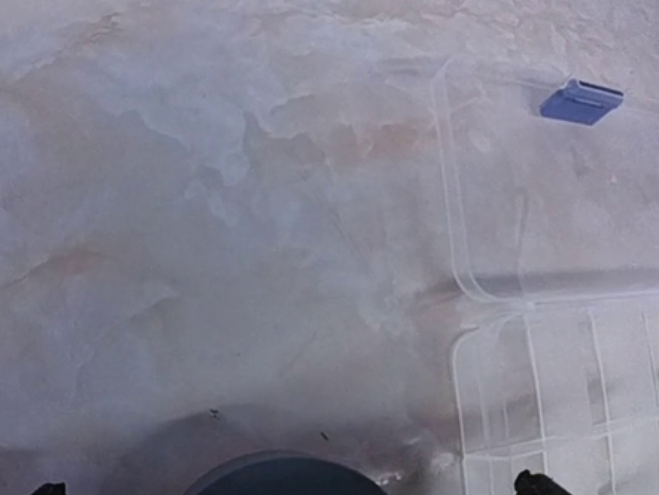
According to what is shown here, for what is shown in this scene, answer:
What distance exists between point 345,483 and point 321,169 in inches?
3.13

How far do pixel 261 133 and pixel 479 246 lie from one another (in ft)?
0.219

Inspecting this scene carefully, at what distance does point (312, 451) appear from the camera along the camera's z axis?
0.111 metres

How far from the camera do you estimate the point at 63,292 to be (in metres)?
0.109

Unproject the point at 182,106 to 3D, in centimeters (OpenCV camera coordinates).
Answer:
(-3.9, -3.8, 13.5)

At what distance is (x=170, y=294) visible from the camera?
11.6 cm

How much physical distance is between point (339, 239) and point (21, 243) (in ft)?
0.257

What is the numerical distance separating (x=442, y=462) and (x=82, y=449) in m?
0.082

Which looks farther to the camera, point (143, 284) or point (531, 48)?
point (531, 48)

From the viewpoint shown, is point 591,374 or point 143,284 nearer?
point 143,284

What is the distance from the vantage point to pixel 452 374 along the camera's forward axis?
12.6cm

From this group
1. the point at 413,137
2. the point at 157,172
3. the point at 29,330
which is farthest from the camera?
the point at 413,137

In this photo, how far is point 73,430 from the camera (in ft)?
0.325

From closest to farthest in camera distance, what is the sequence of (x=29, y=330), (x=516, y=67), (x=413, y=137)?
(x=29, y=330), (x=413, y=137), (x=516, y=67)

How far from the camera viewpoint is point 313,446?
4.39 inches

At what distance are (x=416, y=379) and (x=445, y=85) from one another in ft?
0.307

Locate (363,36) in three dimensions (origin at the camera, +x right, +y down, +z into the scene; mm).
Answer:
(12, -68, 161)

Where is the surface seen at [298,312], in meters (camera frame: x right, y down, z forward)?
(-0.007, 0.015, 0.122)

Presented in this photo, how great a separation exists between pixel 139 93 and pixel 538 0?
0.560 ft

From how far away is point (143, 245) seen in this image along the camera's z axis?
0.118 metres

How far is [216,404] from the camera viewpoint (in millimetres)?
110

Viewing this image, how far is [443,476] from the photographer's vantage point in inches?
4.57

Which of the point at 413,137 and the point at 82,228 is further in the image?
the point at 413,137
